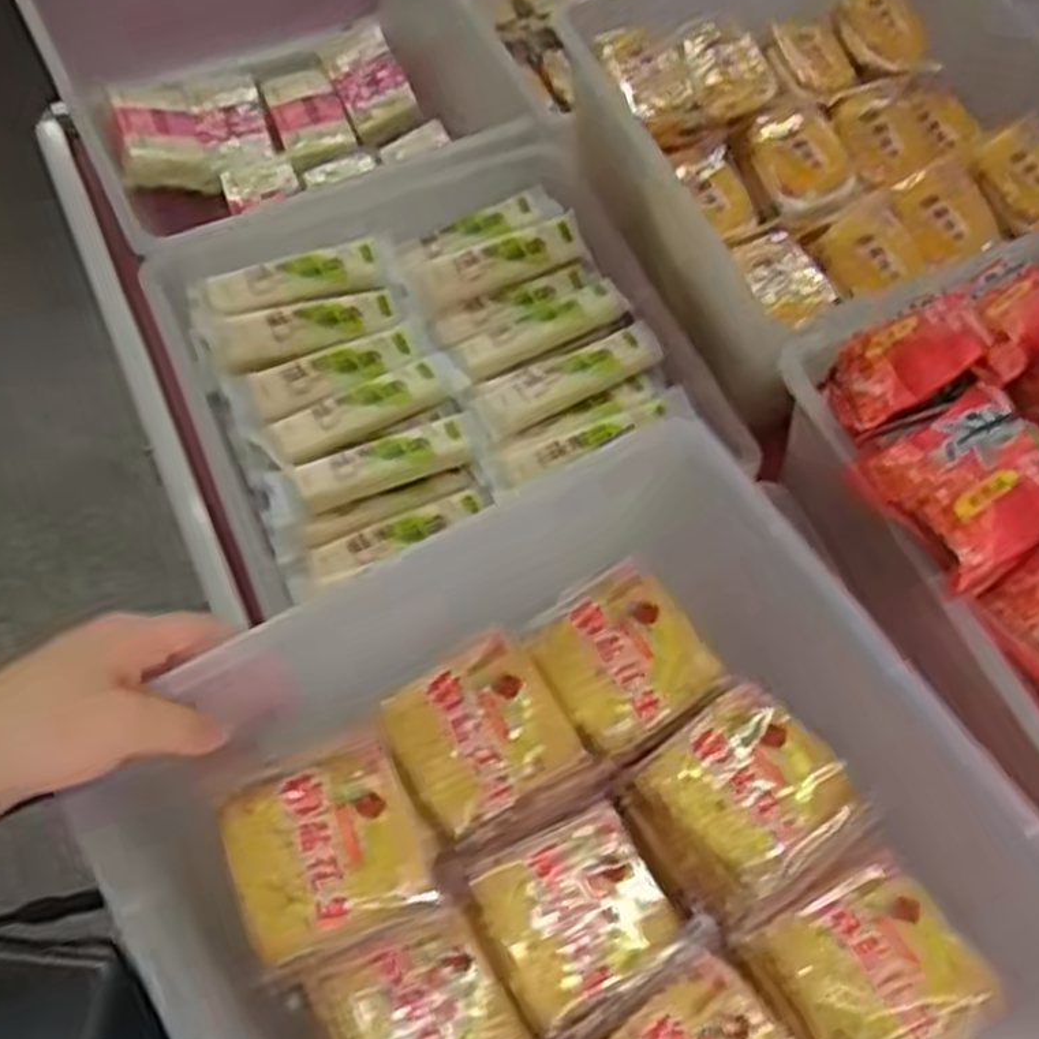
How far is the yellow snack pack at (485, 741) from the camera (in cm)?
47.3
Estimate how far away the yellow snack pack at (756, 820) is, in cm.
46.3
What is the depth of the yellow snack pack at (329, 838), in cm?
43.5
